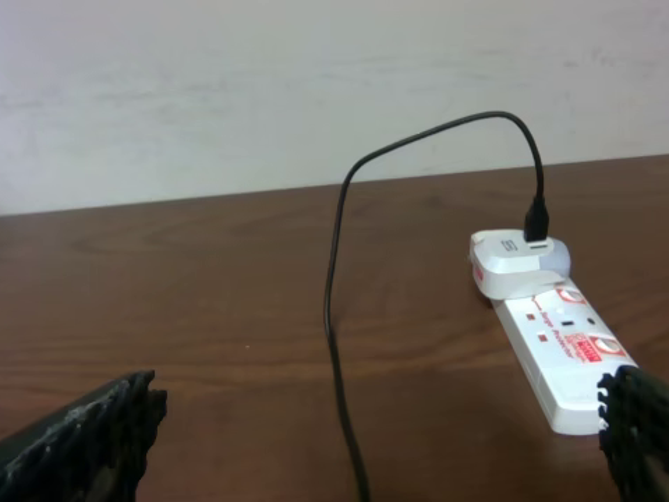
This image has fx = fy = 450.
- Depth to the spot at (460, 293), please. Answer in centimetres. Just the number.
= 38
- Depth to the spot at (283, 378), please. Answer in centimetres. Just the number.
= 33
- Depth to the spot at (371, 28), please. Answer in centimetres. Just the number.
= 52
- Depth to the spot at (148, 289), please. Answer in centimetres. Just the number.
= 46
- Depth to the spot at (211, 446), please. Answer in centimetres. Just the number.
= 29
